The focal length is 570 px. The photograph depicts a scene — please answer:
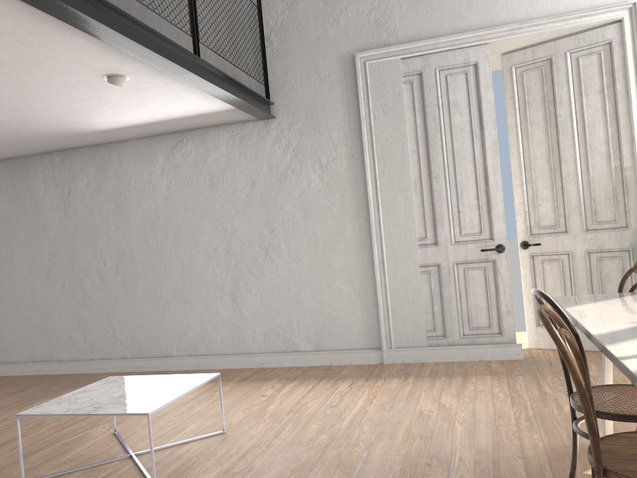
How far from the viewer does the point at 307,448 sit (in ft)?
10.9

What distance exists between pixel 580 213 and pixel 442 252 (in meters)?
1.26

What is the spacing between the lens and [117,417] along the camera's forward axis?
4356 mm

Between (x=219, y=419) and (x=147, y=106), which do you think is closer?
(x=219, y=419)

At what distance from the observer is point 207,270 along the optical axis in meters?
5.85

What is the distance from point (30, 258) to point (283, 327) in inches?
122

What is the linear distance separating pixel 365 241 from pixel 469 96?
162cm

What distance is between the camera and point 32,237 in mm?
6422

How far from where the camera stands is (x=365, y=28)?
5.36 metres

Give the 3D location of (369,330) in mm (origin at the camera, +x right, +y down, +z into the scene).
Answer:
(485, 870, 5405)

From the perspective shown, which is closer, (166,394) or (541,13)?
(166,394)

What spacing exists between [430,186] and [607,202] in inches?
59.6

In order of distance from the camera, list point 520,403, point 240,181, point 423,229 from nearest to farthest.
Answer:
point 520,403 → point 423,229 → point 240,181

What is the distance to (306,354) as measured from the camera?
554 cm

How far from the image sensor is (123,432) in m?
3.97

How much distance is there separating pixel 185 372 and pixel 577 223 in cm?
402

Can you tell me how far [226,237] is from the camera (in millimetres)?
5784

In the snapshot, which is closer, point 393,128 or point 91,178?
point 393,128

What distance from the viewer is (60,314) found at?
6.34m

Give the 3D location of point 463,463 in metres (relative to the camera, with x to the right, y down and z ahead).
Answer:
(0.74, 1.15, 2.90)

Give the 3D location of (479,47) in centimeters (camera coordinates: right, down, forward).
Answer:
(144, -171, 511)

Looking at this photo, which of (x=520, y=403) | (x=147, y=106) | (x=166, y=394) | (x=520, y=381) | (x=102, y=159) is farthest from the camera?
(x=102, y=159)

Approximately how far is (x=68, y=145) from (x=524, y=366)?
5.00 m
